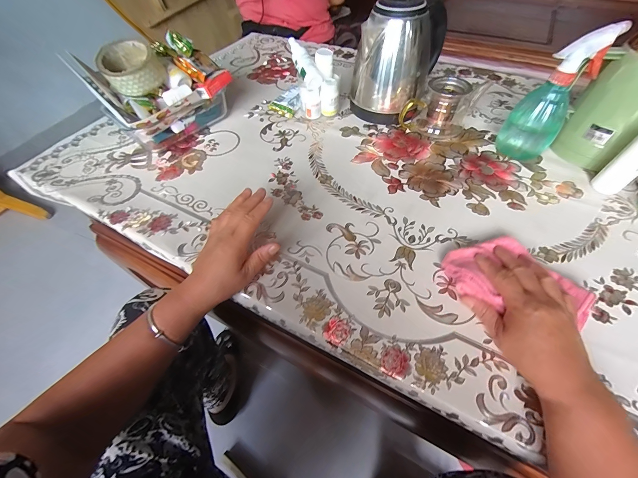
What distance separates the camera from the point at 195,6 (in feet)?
5.383

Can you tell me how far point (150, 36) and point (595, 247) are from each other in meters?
2.004

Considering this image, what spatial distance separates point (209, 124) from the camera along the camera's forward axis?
571 mm

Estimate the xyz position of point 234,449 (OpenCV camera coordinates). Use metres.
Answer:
(-0.207, 0.513, 0.654)

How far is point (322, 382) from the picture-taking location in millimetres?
754

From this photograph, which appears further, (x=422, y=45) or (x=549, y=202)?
(x=422, y=45)

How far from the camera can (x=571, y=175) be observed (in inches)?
17.82

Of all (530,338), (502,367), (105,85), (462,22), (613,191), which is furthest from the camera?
(462,22)

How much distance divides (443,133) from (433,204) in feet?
0.649

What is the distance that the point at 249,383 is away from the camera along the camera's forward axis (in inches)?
29.02

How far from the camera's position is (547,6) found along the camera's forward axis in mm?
1289

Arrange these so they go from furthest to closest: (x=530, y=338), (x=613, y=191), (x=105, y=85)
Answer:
(x=105, y=85)
(x=613, y=191)
(x=530, y=338)

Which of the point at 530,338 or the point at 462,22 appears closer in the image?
the point at 530,338

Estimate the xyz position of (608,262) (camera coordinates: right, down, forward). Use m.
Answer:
(0.386, 0.032, 0.357)

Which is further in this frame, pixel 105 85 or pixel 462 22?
pixel 462 22

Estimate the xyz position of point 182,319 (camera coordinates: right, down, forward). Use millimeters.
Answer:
(-160, 94, 315)

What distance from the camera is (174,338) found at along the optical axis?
1.029 feet

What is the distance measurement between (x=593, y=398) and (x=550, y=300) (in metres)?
0.091

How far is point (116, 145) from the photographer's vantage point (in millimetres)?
551

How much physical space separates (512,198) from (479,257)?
0.531ft

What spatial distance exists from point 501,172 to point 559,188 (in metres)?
0.087

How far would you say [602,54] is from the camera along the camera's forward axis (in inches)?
14.87

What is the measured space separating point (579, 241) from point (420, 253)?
0.224m
